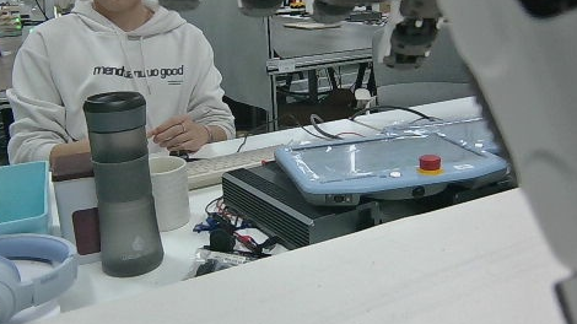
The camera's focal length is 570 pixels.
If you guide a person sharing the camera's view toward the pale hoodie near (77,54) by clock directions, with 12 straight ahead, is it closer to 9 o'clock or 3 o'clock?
9 o'clock.
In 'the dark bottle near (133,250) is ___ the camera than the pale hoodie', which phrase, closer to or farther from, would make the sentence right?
Closer to.
